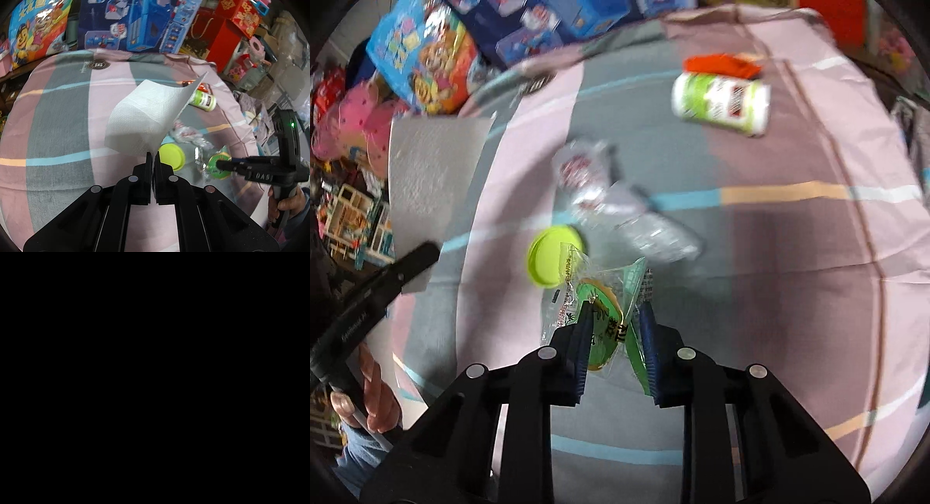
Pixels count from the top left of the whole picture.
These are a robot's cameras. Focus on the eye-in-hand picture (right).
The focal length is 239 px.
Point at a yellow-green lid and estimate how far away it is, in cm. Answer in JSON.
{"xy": [547, 262], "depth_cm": 21.3}
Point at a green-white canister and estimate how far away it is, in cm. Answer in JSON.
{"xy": [722, 103], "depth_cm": 16.7}
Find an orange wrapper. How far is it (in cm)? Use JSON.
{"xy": [721, 64], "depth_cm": 16.5}
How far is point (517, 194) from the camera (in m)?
0.26
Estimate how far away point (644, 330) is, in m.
0.10
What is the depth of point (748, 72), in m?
0.19
